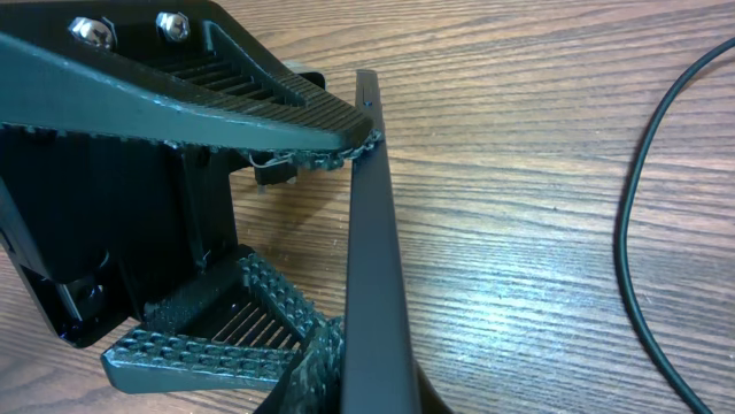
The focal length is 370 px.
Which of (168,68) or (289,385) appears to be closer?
(289,385)

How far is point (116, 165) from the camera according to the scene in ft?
0.360

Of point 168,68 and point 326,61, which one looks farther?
point 326,61

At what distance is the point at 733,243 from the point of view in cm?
17.3

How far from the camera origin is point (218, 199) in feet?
0.487

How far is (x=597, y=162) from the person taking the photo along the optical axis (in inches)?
8.07

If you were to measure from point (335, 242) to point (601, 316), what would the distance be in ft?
0.456

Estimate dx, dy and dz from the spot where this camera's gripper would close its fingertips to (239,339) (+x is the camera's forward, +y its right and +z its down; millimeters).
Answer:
(35, -44, 12)

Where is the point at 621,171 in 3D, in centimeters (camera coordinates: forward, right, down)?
(20.0, 13.9, -1.8)

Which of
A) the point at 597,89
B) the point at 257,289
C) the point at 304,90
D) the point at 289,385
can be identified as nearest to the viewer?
the point at 289,385

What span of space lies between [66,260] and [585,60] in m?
0.283

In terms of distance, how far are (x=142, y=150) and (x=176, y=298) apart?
0.057m

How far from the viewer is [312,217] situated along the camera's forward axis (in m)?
0.231

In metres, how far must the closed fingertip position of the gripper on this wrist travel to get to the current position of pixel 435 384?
0.101

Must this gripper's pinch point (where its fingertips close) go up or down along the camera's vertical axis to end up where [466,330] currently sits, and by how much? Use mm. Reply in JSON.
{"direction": "down", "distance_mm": 27}

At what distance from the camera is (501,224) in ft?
0.662

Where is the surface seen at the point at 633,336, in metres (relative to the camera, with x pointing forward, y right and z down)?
(0.166, 0.121, 0.059)

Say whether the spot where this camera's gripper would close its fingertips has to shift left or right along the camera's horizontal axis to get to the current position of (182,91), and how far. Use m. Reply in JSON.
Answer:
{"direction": "left", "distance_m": 0.036}

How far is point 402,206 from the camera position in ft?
0.724

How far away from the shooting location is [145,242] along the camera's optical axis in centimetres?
12.7

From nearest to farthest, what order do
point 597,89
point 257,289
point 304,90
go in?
point 304,90 → point 257,289 → point 597,89

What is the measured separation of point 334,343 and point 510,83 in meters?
0.221

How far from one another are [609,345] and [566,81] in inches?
6.18

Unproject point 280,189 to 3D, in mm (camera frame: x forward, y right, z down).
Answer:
(246, -55, -11)

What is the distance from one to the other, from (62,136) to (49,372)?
0.211 metres

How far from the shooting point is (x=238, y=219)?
243 millimetres

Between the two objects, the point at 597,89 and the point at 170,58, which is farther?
the point at 597,89
